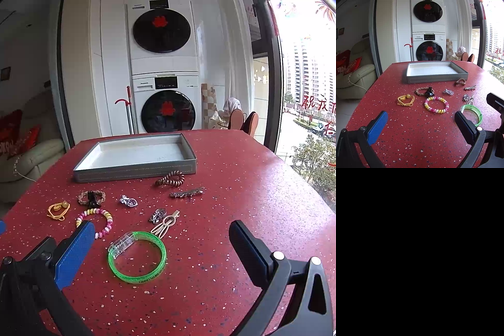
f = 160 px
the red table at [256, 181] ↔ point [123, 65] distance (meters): 1.43
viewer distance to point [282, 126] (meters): 1.05
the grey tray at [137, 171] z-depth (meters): 0.35
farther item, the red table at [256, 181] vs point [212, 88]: point [212, 88]
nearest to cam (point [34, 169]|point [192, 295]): point [192, 295]
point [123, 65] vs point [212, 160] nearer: point [212, 160]
